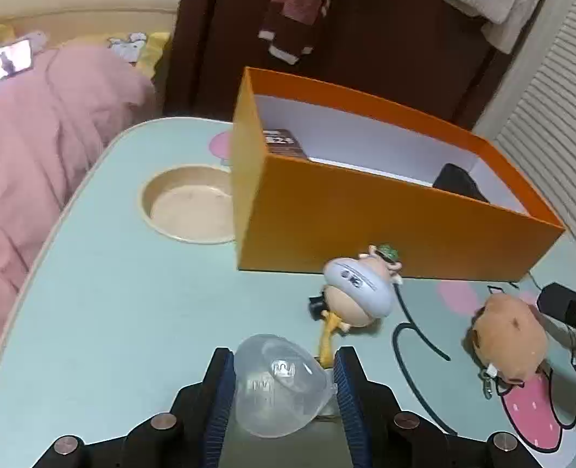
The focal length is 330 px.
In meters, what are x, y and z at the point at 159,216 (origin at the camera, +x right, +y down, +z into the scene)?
(-0.077, -0.012, 0.192)

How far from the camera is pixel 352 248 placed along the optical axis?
16.5 centimetres

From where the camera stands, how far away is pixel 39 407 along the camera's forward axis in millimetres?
87

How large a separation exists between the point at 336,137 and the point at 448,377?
0.619 feet

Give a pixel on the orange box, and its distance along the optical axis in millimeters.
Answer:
(339,227), 152 millimeters

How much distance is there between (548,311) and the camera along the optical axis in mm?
144

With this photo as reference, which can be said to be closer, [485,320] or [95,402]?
[95,402]

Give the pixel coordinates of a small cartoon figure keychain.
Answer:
(358, 296)

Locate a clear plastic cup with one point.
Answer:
[280,391]

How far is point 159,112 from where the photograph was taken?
2.304ft

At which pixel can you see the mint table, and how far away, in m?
(112, 309), 0.129 m

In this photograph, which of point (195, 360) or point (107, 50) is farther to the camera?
point (107, 50)

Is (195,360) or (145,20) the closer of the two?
(195,360)

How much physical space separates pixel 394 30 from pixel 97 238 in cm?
74.5

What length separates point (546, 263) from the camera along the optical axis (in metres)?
0.29

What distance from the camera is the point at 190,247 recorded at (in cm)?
16.8

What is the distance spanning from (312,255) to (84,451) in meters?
0.13

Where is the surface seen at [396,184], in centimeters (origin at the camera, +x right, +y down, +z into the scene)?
(4.7, -2.2, 13.8)

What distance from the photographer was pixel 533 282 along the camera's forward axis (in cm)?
25.1

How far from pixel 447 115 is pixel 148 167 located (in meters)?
0.83

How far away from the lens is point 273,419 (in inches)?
4.28
